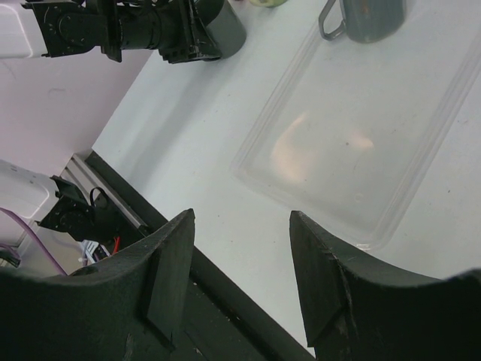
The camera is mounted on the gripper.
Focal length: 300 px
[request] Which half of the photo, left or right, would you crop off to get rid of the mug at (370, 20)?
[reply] right
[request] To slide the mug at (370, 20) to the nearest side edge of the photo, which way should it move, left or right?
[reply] right
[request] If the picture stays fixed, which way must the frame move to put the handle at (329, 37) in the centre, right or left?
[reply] right
